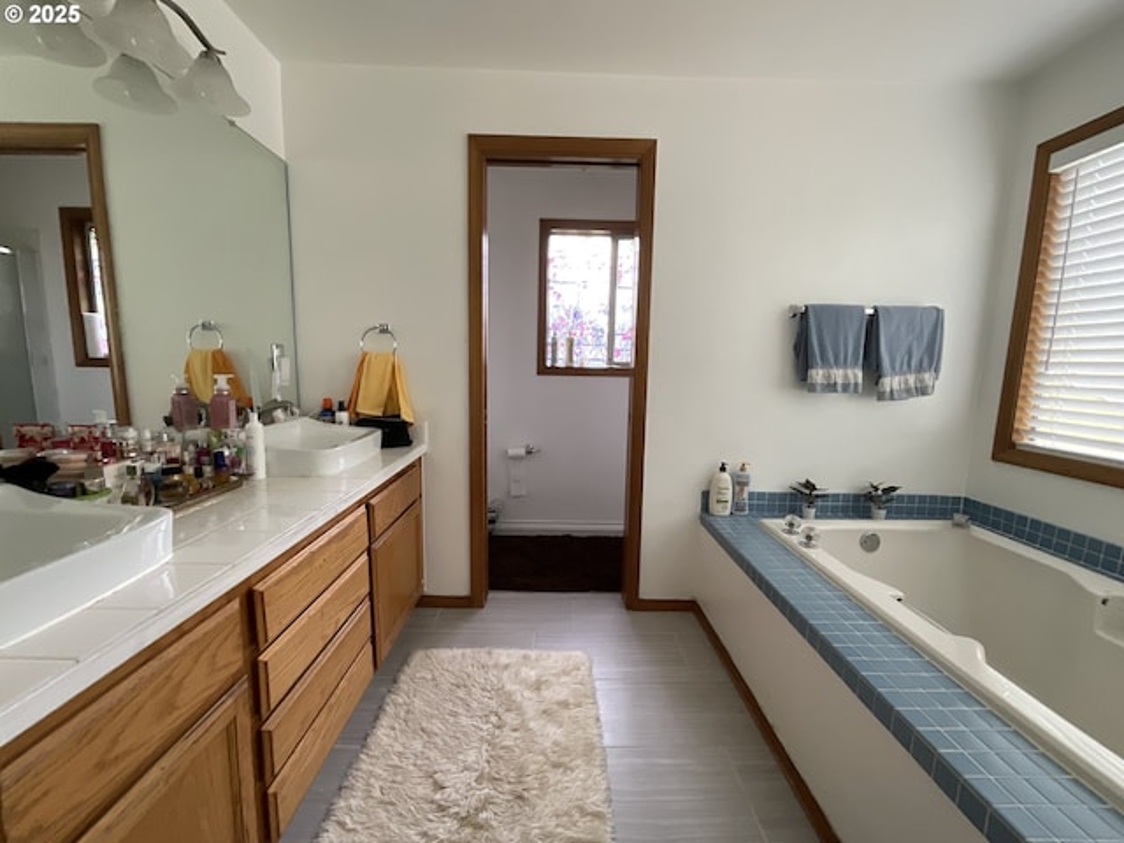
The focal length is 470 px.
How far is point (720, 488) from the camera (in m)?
2.193
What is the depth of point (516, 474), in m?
3.342
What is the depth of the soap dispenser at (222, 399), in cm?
158.4
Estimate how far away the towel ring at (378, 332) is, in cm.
214.1
